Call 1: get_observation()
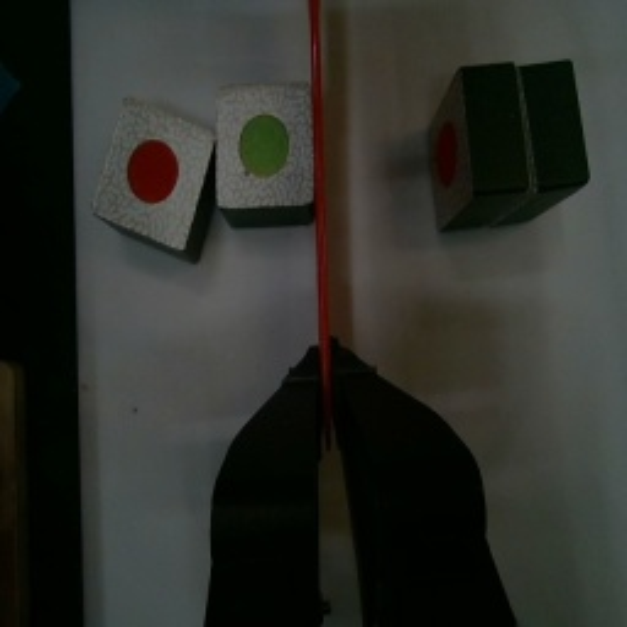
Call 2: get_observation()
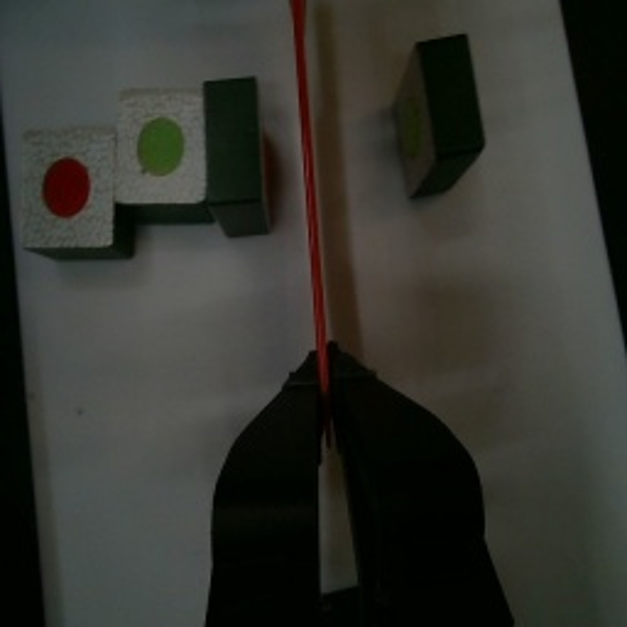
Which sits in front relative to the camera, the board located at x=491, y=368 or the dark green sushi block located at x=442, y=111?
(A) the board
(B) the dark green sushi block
B
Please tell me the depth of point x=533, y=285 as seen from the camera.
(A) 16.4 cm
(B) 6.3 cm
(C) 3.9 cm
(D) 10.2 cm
A
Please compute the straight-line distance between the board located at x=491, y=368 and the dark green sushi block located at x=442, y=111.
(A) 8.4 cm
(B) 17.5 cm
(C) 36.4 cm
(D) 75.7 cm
A
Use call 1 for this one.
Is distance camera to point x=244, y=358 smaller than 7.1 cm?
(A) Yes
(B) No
B
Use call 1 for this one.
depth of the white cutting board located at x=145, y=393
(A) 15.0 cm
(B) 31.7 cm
A
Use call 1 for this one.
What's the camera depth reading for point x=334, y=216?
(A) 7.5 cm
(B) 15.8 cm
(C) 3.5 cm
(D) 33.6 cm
B
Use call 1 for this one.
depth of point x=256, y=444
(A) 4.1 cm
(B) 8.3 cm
B
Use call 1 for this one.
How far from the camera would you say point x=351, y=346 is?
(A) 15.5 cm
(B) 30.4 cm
A
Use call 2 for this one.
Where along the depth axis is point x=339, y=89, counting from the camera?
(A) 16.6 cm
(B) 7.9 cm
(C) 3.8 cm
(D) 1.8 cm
A
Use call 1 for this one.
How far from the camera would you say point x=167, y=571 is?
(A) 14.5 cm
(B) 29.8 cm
A
